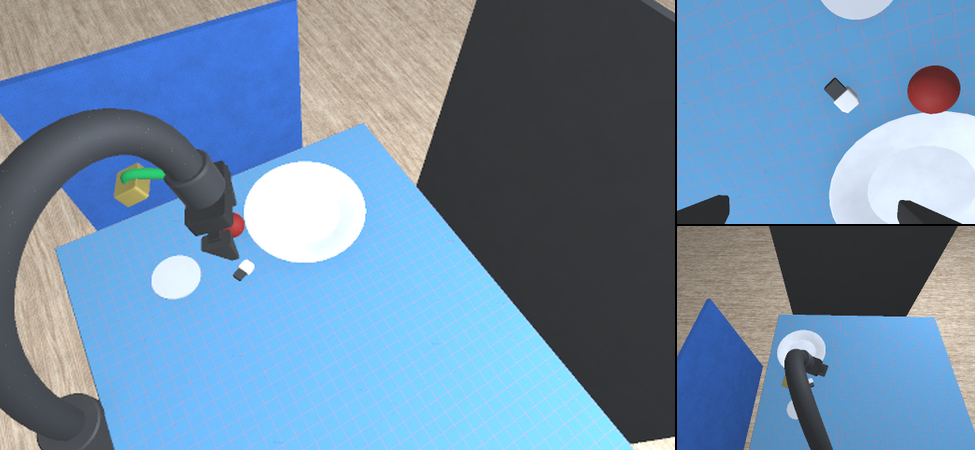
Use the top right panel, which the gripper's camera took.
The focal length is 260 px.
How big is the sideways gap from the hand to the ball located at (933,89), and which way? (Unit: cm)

Approximately 11.1 centimetres right.

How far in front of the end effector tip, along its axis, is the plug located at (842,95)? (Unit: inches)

6.1 inches along the approach axis.

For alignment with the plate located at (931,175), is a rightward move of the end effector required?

Yes.

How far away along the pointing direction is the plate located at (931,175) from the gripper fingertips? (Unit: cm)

The plate located at (931,175) is 18.3 centimetres ahead.

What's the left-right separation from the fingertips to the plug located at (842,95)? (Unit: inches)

1.2 inches right, more or less.

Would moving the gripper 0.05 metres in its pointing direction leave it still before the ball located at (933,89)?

Yes.

